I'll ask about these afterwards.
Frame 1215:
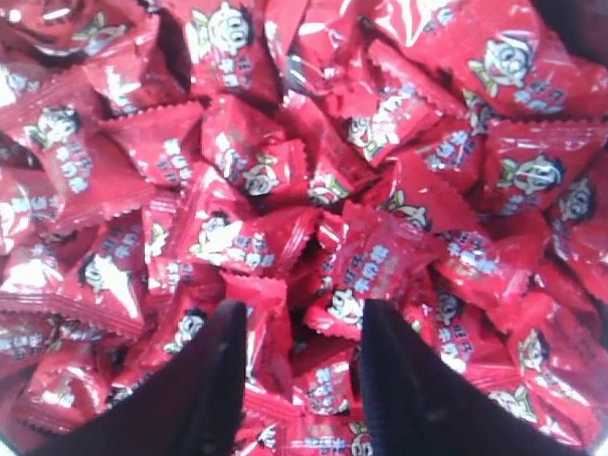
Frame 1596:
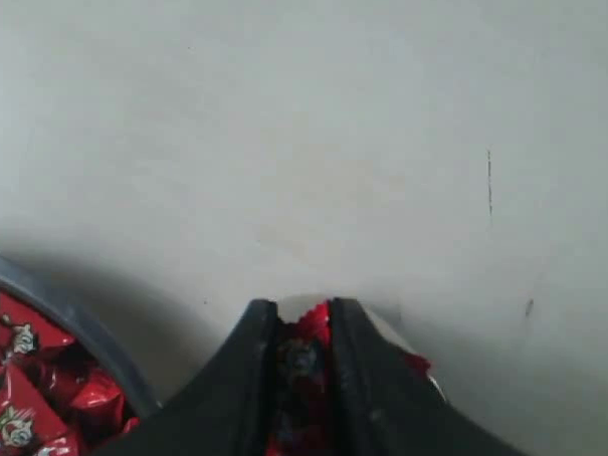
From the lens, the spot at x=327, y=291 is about 0.211m away.
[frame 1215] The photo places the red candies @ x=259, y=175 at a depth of 0.144m.
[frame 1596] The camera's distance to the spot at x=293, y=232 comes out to 0.210m.
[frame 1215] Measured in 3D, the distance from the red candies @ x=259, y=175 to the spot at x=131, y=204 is 0.041m.
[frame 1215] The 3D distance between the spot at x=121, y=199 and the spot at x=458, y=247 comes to 0.102m.
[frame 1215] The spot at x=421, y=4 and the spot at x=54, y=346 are 0.155m apart.
